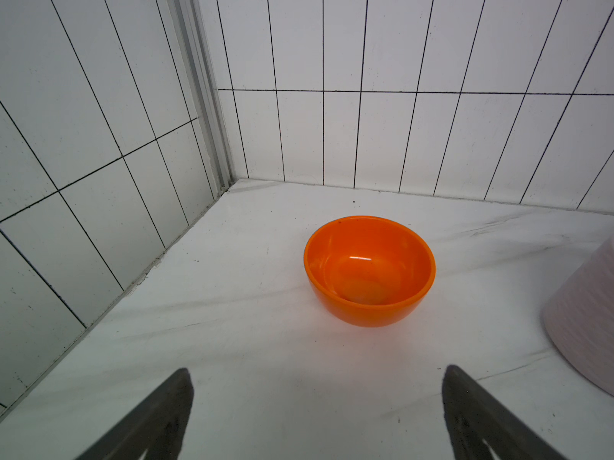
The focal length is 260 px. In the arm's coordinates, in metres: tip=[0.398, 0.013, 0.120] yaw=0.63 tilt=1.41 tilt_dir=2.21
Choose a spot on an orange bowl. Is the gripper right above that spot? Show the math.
Orange bowl: at (369, 262)
Spot straight below the gripper: below the picture
Error right in the picture ≈ 0.066 m
Error up in the picture ≈ 0.155 m
Picture right, in the arm's axes = (cos(yaw), sin(yaw)) = (cos(0.63), sin(0.63)) = (0.808, 0.589)
Picture up, in the arm's axes = (-sin(yaw), cos(yaw)) = (-0.589, 0.808)
Move = error right · picture right + error up · picture up = 0.066 · (0.808, 0.589) + 0.155 · (-0.589, 0.808) = (-0.038, 0.164) m
Target = tip + move = (0.398, 0.013) + (-0.038, 0.164) = (0.360, 0.177) m
Distance to move = √((-0.038)² + 0.164²) = 0.168 m
Lined up (within 0.02 m)? 0.168 ≥ 0.02, so no
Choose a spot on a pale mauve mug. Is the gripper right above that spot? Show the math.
Pale mauve mug: at (602, 315)
Spot straight below the gripper: below the picture
Error right in the picture ≈ 0.205 m
Error up in the picture ≈ 0.064 m
Picture right, in the arm's axes = (cos(yaw), sin(yaw)) = (cos(0.63), sin(0.63)) = (0.808, 0.589)
Picture up, in the arm's axes = (-sin(yaw), cos(yaw)) = (-0.589, 0.808)
Move = error right · picture right + error up · picture up = 0.205 · (0.808, 0.589) + 0.064 · (-0.589, 0.808) = (0.128, 0.172) m
Target = tip + move = (0.398, 0.013) + (0.128, 0.172) = (0.526, 0.185) m
Distance to move = √(0.128² + 0.172²) = 0.214 m
Lined up (within 0.02 m)? 0.214 ≥ 0.02, so no
